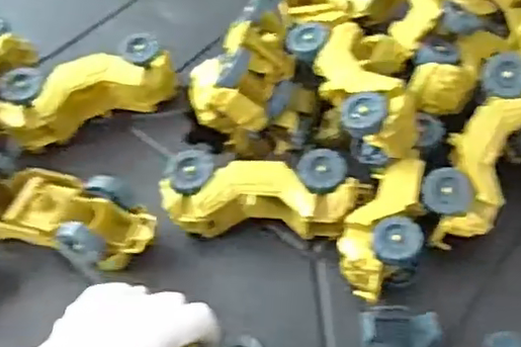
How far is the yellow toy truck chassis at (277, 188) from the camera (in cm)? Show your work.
Opposite edges: (158, 186), (371, 187)
True size ~ 18.5 cm
Size in pixels = sqrt((371 - 158)**2 + (187 - 186)**2) = 213 px
Focal length ~ 610 px
Distance = focal length * true size / size in pixels = 610 * 18.5 / 213 = 53.0 cm
